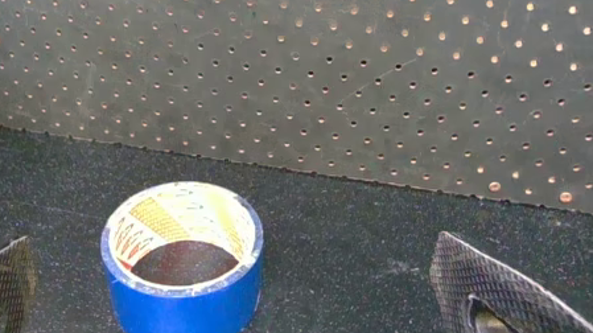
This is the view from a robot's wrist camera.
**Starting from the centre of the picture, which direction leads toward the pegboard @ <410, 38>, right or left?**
right

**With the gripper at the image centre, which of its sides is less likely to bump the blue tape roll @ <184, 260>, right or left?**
right

